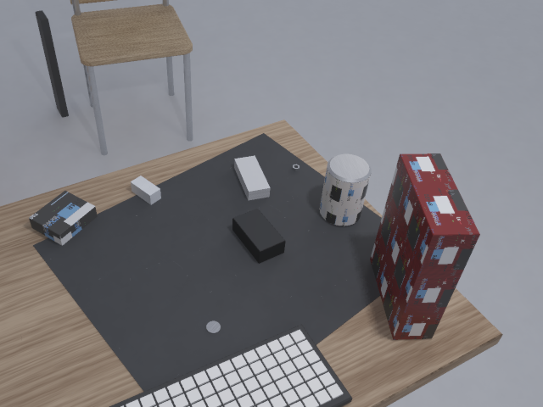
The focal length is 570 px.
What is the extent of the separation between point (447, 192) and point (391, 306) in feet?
0.659

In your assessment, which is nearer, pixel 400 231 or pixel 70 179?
pixel 400 231

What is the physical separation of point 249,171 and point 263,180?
3.4 cm

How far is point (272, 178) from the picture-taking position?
3.605 ft

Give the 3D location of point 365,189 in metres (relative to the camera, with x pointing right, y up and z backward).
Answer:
(0.157, 0.024, -0.971)

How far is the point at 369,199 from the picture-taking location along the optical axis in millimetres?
2341

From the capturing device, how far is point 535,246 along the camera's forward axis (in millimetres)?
2213

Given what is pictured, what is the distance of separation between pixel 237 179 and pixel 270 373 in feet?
1.384

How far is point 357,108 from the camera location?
2.820 meters

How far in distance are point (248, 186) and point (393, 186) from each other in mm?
300

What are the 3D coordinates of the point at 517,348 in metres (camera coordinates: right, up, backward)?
(0.785, -0.463, -1.874)

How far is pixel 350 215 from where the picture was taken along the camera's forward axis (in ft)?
3.271

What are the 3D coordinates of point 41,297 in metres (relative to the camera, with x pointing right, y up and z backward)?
(-0.354, -0.144, -0.863)

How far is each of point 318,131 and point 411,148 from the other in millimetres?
421

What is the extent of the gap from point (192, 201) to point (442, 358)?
0.494 metres

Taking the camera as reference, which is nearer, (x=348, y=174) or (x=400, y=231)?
(x=400, y=231)

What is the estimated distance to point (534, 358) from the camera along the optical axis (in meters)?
1.851

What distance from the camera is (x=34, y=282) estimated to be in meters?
0.881

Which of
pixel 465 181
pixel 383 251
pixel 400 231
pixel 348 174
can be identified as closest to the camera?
pixel 400 231

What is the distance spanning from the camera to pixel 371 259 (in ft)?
3.140

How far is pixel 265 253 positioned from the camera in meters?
0.932

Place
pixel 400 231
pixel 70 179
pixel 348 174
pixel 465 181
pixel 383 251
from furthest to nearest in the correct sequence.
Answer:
pixel 465 181 → pixel 70 179 → pixel 348 174 → pixel 383 251 → pixel 400 231
